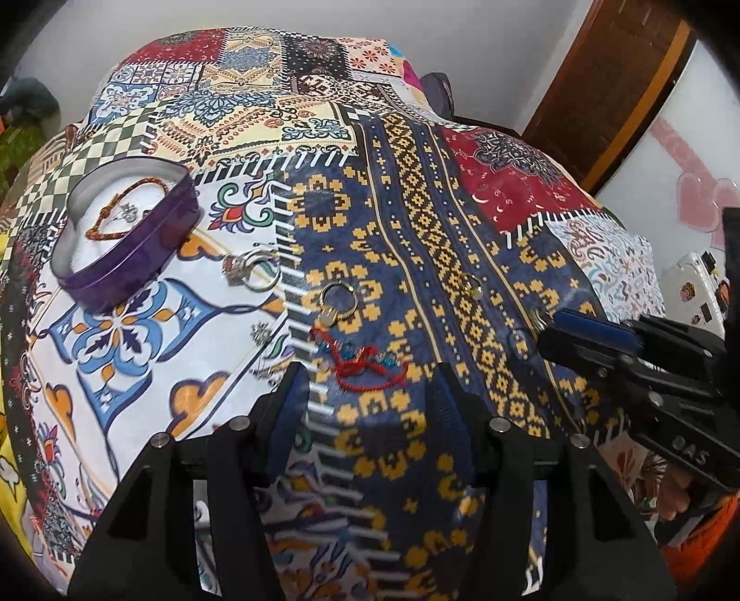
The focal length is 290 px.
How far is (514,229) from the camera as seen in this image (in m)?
0.19

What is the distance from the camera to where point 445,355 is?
0.475ft

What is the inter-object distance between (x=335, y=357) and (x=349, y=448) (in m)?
0.04

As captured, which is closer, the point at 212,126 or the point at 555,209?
the point at 212,126

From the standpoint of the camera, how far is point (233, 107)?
0.588 ft

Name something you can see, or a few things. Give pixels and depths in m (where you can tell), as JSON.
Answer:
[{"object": "patchwork bedspread", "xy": [463, 194], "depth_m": 0.222}, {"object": "gold ring", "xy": [340, 298]}, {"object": "purple round tin", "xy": [125, 231]}, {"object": "red beaded bracelet", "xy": [366, 370]}, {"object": "small silver earring", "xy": [262, 333], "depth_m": 0.128}, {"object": "wooden door", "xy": [615, 83]}]

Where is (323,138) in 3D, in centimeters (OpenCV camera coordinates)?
(-3.4, -11.6, 18.2)

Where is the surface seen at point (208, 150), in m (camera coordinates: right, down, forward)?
(-0.118, -0.107, 0.162)

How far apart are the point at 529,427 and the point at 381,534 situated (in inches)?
3.78

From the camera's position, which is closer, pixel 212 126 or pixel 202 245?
pixel 202 245

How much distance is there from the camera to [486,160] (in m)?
0.24

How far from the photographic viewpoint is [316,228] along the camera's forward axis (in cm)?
17.4

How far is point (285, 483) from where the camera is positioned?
90 millimetres

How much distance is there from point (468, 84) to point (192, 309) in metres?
1.95

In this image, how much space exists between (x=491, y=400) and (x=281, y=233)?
0.15 meters

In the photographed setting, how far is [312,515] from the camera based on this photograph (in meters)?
0.08

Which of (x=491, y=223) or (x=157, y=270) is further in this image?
(x=491, y=223)

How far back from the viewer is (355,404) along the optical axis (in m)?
0.12
